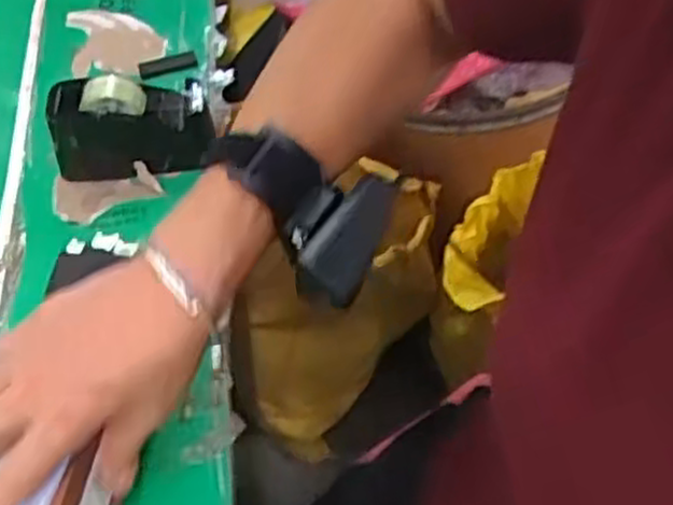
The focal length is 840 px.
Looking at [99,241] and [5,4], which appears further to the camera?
[5,4]

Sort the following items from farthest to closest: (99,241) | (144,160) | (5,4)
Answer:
(5,4) > (144,160) > (99,241)

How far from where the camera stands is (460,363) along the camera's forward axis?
2.933 feet

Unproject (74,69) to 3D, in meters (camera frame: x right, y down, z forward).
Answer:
(-0.209, -0.146, 0.642)

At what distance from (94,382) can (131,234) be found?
21.2cm

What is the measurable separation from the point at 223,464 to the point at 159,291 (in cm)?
13.4

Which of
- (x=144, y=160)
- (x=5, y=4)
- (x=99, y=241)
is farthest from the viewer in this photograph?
(x=5, y=4)

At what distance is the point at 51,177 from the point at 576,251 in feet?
1.455

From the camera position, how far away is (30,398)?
0.397 metres

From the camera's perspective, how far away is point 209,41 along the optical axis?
26.28 inches

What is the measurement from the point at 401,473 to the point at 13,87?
0.419 meters

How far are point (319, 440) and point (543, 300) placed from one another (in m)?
0.871

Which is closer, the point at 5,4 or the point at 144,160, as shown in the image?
the point at 144,160

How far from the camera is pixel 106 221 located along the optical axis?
57.7cm

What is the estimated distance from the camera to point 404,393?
1.095 m

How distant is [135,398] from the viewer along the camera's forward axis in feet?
1.290

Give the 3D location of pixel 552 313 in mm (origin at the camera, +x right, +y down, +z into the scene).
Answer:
(62, 17, 263)

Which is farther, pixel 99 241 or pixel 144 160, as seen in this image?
pixel 144 160

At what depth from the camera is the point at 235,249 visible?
0.394 m

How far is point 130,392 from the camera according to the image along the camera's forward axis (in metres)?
0.390

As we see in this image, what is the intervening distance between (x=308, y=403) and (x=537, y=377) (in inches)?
31.81

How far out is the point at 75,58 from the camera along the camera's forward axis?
65.1 cm

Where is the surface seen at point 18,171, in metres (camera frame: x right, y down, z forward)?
(-0.240, -0.061, 0.607)
